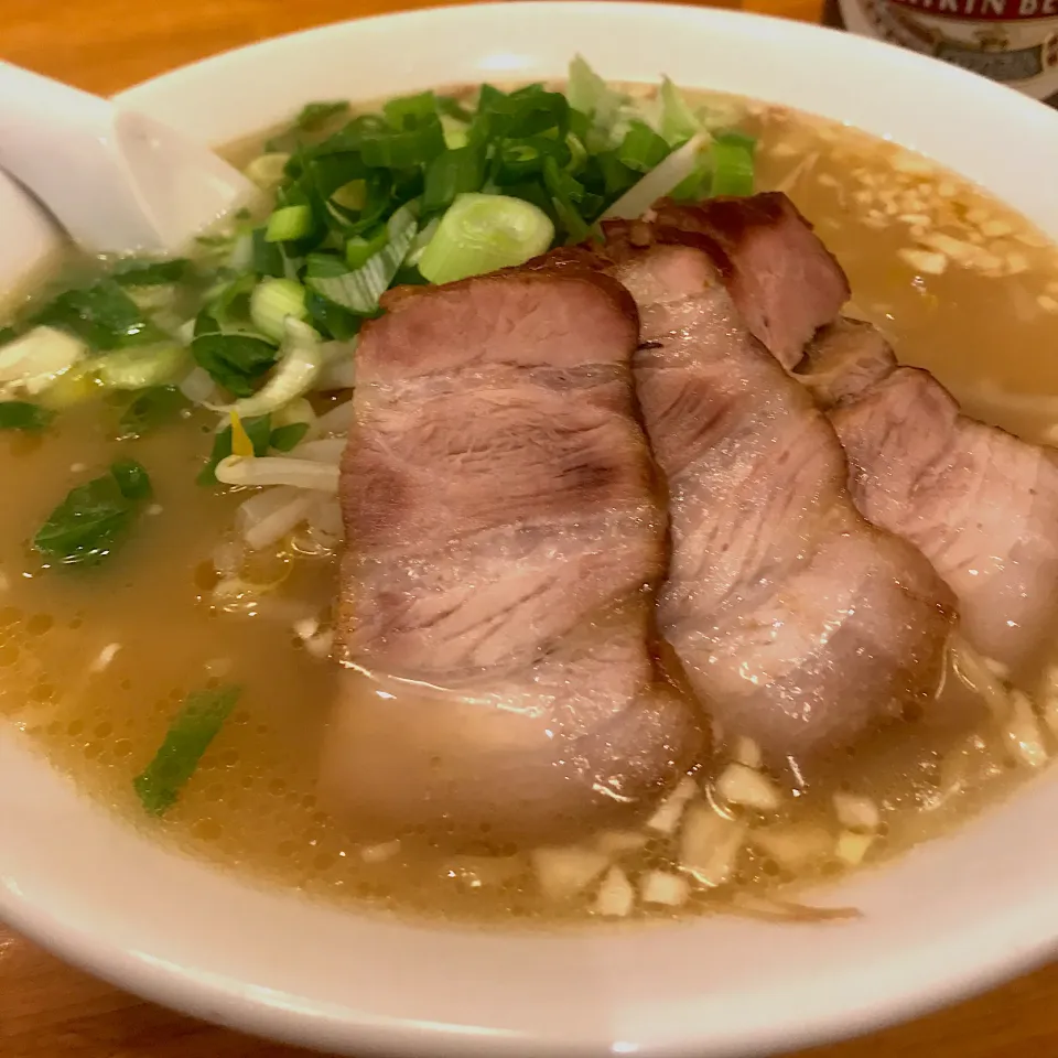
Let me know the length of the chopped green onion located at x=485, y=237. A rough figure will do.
2 cm
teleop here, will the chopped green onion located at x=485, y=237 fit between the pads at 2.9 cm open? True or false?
true
